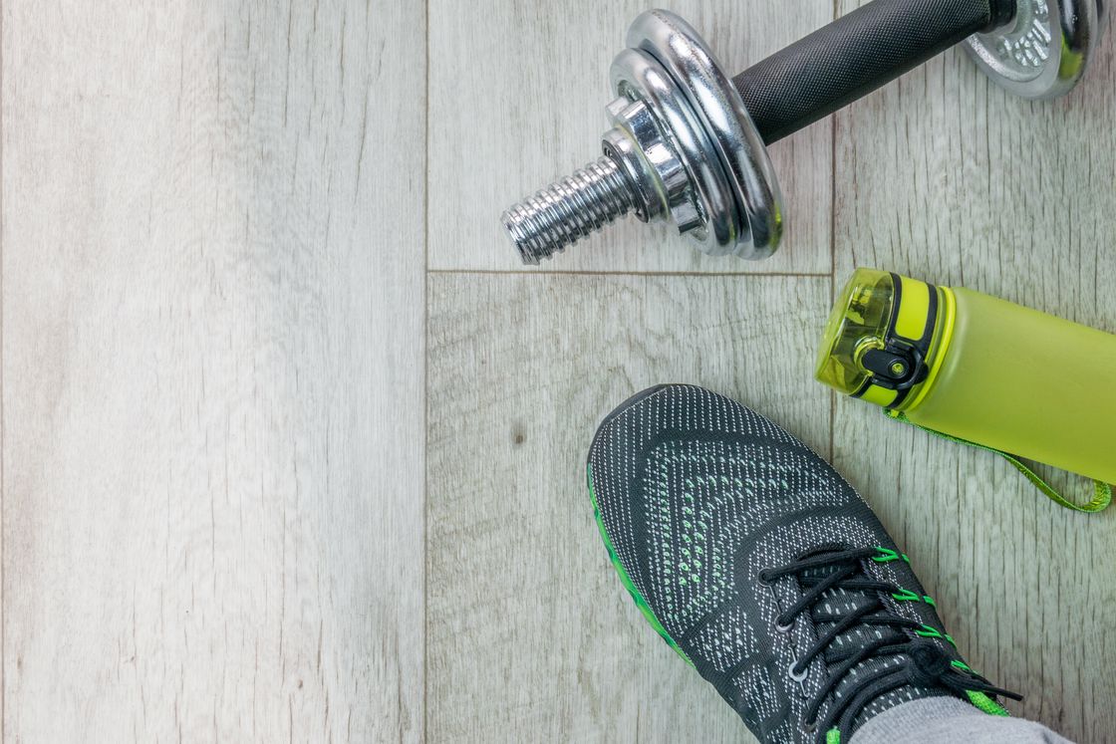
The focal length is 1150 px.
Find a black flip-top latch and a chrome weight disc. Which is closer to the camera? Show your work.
Black flip-top latch: at (896, 366), depth ≈ 58.8 cm
Chrome weight disc: at (706, 137), depth ≈ 53.4 cm
Compare the depths: 53.4 < 58.8
Closer: chrome weight disc
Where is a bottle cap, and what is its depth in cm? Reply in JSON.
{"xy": [881, 338], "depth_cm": 59.3}
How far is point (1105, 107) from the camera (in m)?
0.646
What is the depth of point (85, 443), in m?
0.669
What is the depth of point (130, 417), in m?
0.669
